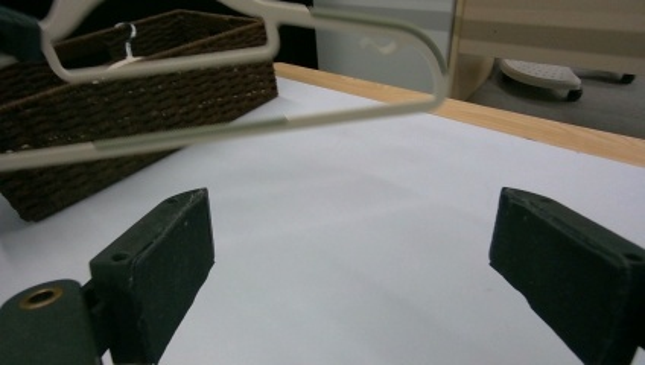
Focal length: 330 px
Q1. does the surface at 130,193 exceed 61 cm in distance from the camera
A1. No.

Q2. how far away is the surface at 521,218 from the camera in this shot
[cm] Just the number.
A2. 8.5

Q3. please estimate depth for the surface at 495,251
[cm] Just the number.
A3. 9.5

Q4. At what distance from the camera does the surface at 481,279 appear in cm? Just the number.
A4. 25.2

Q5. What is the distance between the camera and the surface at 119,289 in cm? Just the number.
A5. 6.0

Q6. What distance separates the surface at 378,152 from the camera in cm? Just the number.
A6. 39.6

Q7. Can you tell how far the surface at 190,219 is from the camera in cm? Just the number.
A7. 8.2

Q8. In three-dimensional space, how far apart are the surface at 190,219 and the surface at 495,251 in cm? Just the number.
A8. 8.4

